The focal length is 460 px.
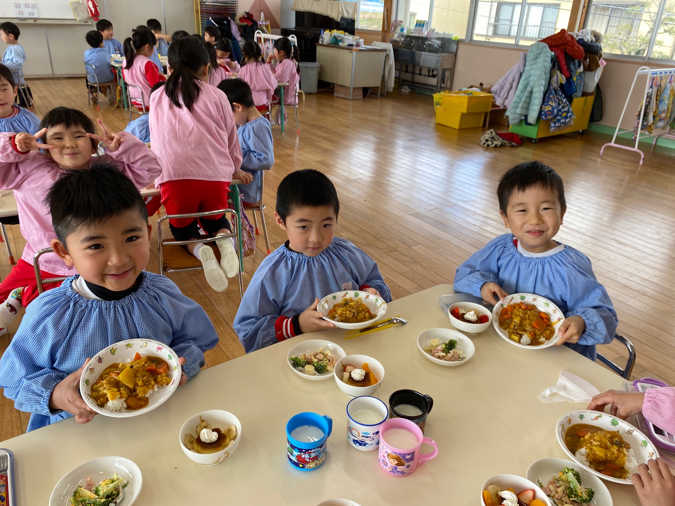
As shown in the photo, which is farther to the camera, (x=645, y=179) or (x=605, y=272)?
(x=645, y=179)

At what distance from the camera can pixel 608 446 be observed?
36.8 inches

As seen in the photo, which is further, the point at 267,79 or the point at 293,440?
the point at 267,79

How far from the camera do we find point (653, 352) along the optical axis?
2.41 meters

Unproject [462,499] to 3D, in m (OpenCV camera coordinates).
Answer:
(0.23, 0.45, 0.83)

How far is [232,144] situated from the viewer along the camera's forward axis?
2654mm

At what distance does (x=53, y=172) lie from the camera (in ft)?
6.48

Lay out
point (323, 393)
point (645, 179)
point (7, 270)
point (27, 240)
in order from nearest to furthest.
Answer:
point (323, 393) → point (27, 240) → point (7, 270) → point (645, 179)

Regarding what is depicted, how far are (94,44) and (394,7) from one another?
219 inches

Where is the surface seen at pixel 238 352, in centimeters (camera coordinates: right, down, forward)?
(-50, 50, 230)

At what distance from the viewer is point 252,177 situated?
2965 millimetres

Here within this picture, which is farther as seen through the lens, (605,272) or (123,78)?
(123,78)

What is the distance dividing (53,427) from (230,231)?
166cm

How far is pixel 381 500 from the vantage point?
82 centimetres

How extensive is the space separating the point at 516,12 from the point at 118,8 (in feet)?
25.6

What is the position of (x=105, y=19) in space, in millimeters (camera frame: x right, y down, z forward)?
(-4353, -4384, 8609)

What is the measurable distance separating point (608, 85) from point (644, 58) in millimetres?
520

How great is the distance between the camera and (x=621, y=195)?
456cm

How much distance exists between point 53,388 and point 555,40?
6515 mm

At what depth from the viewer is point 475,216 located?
13.2 ft

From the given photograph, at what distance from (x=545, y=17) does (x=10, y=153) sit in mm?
7475

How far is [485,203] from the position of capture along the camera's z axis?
4.29 metres

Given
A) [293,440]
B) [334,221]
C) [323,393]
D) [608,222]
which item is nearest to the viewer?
[293,440]
